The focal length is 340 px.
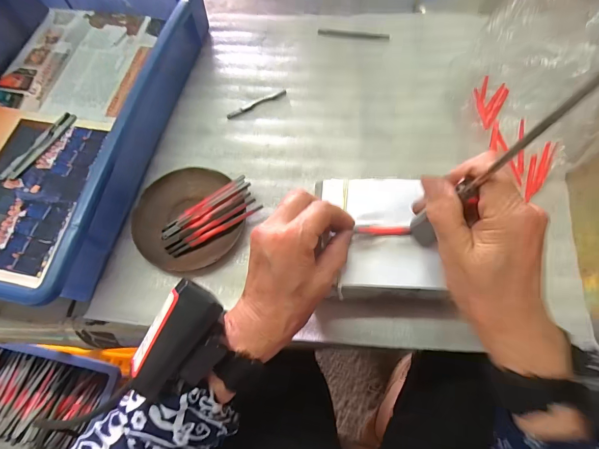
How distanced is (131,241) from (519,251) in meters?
0.33

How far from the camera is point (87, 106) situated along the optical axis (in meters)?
0.43

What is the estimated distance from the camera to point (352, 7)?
494 millimetres

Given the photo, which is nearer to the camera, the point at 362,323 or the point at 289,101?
the point at 362,323

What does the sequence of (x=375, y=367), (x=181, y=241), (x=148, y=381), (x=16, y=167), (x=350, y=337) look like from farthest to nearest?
(x=375, y=367) → (x=16, y=167) → (x=181, y=241) → (x=350, y=337) → (x=148, y=381)

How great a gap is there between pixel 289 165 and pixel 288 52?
17.8 cm

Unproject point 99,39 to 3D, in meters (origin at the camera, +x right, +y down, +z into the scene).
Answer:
(-0.282, -0.261, 0.480)

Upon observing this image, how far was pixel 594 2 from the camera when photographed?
0.34 meters

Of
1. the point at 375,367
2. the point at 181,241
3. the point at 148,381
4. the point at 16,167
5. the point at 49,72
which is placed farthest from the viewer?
the point at 375,367

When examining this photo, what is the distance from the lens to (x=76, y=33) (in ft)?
1.61

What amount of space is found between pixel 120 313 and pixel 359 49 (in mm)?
425

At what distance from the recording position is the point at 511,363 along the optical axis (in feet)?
0.68

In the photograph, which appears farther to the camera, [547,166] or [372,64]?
[372,64]

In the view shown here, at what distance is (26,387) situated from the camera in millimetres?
518

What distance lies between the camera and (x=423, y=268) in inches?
10.89

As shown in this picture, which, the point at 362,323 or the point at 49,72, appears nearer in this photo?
the point at 362,323

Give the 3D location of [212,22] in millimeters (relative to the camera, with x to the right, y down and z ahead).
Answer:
(-123, -288, 483)

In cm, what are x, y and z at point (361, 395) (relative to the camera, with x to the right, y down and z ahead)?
(14.4, 39.8, 79.0)

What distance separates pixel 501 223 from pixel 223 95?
1.170 feet

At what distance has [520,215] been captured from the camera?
193 millimetres

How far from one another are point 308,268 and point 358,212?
8.5cm

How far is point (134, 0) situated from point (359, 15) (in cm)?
31.5

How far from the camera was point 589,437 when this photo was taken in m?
0.19
